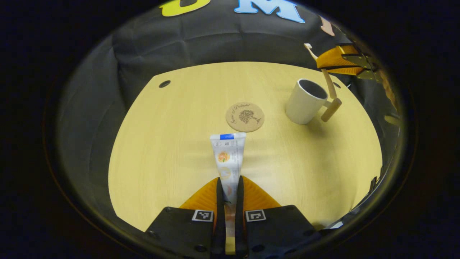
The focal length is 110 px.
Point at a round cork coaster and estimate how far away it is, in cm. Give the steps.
Pixel: (245, 116)
Endpoints: (225, 117), (264, 117)
Span in pixels = 264 - 225 = 39 px
Actual span ≈ 9.2 cm
Depth = focal length * actual span / span in pixels = 110 * 9.2 / 39 = 25.9 cm
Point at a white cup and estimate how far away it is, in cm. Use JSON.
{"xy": [307, 100], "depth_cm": 18.7}
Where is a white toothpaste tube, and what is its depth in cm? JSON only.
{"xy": [227, 143], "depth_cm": 14.0}
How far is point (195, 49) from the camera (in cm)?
48.1
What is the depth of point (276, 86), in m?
0.34
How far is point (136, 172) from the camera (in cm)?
19.1
